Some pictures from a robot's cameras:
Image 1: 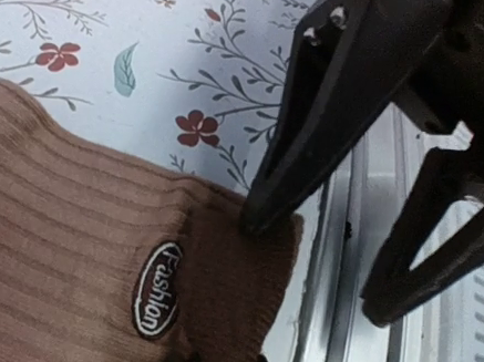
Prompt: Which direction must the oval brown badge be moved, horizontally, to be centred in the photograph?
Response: right

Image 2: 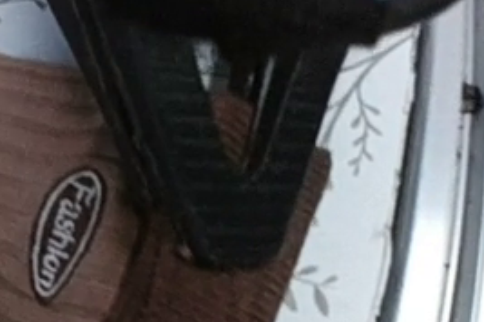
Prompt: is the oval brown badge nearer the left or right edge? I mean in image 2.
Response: left

